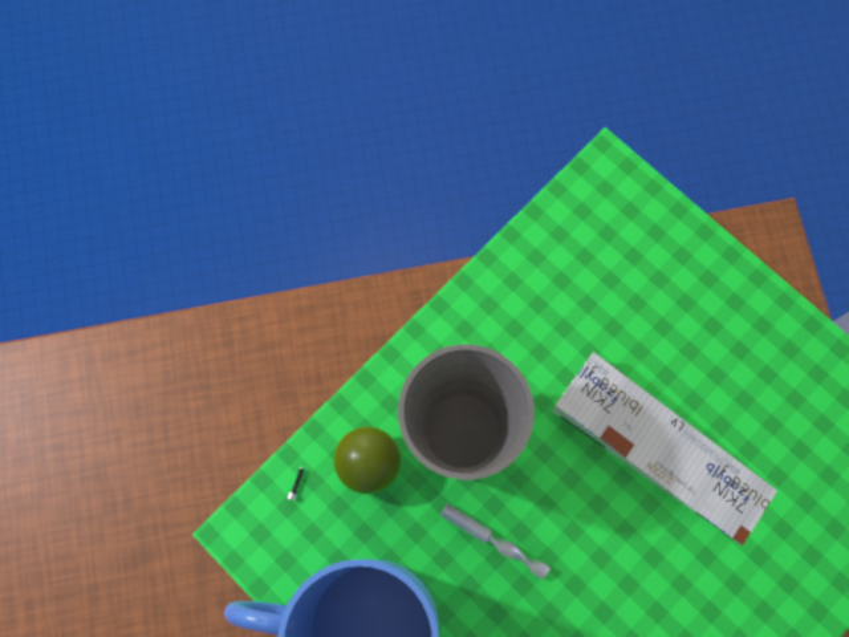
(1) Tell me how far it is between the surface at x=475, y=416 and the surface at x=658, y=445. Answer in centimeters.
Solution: 11.1
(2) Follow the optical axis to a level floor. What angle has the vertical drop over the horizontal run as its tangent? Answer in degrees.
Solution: 76
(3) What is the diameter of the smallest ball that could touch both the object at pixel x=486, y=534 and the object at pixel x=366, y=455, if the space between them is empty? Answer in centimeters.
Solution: 3.5
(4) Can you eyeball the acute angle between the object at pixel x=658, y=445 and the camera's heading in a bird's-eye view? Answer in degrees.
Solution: 51
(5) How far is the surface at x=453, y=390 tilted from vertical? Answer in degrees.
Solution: 8
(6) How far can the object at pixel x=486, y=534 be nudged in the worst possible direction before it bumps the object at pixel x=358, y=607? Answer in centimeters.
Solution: 3.7
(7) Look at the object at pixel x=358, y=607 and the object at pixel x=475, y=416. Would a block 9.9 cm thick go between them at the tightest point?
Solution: nope
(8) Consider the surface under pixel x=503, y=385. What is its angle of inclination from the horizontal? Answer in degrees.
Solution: 83
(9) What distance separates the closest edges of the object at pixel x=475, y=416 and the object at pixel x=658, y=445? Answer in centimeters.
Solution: 2.9
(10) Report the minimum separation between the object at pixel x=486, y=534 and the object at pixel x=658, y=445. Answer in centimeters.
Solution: 7.8
